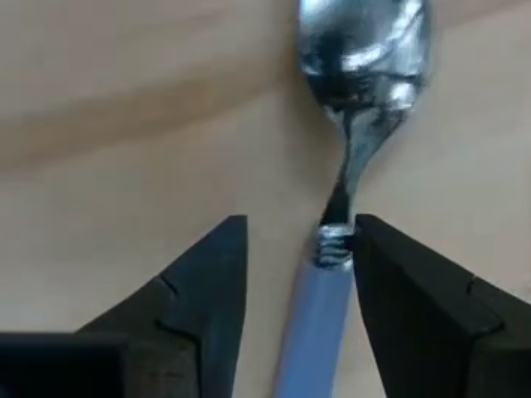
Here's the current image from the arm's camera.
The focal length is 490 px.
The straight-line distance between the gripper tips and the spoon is 51 millimetres.
